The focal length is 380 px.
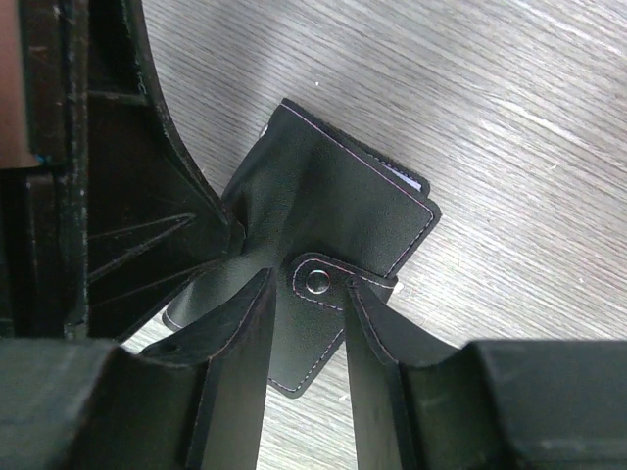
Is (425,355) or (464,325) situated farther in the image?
(464,325)

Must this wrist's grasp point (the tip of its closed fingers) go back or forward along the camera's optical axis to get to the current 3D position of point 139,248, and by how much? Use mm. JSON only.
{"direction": "back", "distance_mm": 47}

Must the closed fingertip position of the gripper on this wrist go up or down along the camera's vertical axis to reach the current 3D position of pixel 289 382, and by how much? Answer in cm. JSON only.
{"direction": "down", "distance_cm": 4.9}

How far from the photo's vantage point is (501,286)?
0.173m

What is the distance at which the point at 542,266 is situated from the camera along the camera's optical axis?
0.170 meters

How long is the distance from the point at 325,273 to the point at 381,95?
78 millimetres

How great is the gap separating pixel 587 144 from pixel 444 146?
6.0cm

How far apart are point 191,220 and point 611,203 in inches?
6.80

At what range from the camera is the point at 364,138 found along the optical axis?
0.535ft

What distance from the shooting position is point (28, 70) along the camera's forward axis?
0.188 feet

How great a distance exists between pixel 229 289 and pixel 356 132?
8.6cm

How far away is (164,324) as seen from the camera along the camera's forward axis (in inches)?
7.22

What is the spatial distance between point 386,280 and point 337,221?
0.031 m

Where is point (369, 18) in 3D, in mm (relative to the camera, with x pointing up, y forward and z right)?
(88, 154, 22)

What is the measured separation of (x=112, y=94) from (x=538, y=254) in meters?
0.172

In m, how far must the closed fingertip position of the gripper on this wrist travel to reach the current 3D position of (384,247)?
0.034

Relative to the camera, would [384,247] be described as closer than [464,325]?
Yes

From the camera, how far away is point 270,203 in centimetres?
15.5

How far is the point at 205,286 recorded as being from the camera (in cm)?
16.5

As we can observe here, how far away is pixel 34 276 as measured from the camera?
0.235 ft

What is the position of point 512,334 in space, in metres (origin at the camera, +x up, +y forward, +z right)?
(-0.046, 0.177, 0.092)

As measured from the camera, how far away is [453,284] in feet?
0.570

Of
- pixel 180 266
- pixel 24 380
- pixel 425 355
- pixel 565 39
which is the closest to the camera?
pixel 24 380

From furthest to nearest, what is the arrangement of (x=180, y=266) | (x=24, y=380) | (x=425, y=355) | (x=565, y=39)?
(x=565, y=39), (x=180, y=266), (x=425, y=355), (x=24, y=380)

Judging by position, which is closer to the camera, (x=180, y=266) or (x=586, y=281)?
(x=180, y=266)

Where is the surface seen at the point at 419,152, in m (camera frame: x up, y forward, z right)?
(0.035, 0.163, 0.045)

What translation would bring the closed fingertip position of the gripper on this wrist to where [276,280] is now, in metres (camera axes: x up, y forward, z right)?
(-0.001, 0.011, -0.013)
